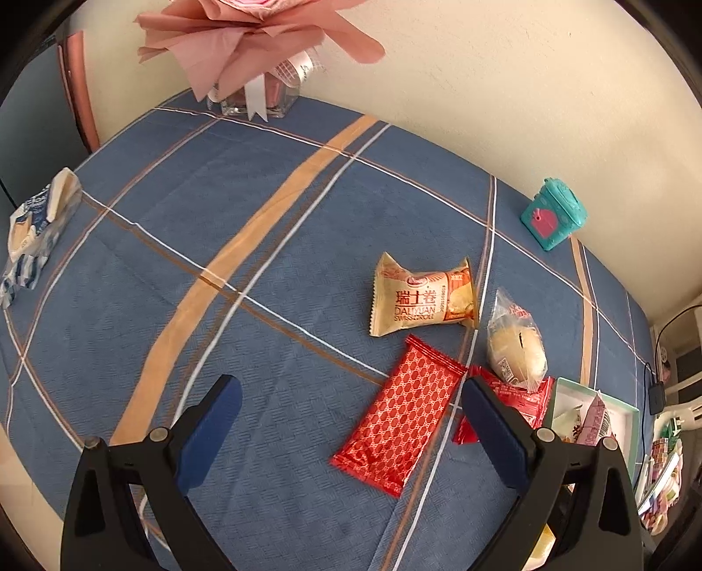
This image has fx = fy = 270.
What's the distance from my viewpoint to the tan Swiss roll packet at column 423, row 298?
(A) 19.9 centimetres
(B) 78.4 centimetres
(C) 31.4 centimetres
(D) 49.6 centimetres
(A)
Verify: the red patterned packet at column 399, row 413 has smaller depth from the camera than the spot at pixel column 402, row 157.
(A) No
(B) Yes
(B)
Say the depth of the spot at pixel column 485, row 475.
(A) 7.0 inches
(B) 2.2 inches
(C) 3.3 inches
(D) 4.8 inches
(A)
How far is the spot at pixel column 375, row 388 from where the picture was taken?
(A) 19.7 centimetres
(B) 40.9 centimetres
(A)
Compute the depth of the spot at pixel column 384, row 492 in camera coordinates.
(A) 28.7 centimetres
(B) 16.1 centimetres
(B)
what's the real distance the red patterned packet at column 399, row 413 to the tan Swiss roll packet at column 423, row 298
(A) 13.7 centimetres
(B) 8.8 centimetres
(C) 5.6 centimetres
(B)
